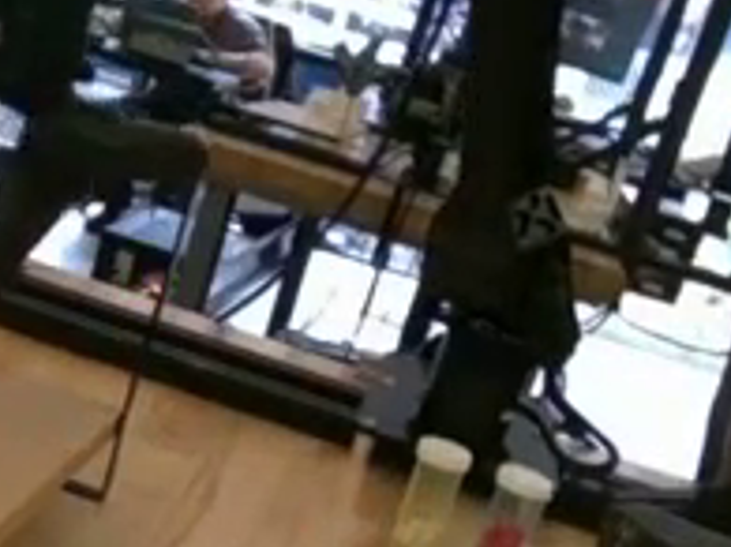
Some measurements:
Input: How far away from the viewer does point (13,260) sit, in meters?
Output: 0.499m.
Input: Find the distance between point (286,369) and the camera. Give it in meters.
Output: 0.812m.
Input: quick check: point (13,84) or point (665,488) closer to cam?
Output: Point (13,84).
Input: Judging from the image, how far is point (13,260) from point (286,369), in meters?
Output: 0.335m.
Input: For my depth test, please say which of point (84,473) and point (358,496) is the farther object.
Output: Point (358,496).
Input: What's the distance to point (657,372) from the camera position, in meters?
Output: 2.958m.
